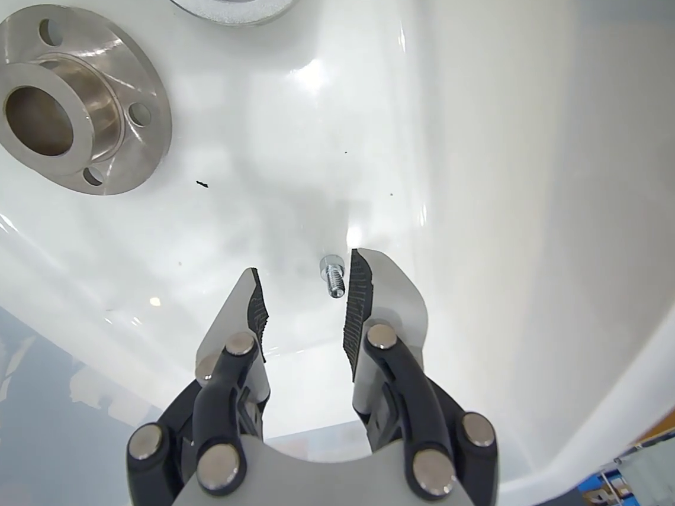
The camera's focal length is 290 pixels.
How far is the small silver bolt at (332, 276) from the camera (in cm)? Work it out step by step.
Actual size ≈ 2.1 cm
Edge pixels: (332, 254), (332, 297)
Size in the image = 297 - 254 = 43 px
Depth = focal length * actual size / size in the image = 290 * 2.1 / 43 = 14.2 cm
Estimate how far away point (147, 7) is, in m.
0.076
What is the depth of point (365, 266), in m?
0.108
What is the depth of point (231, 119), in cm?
9.8
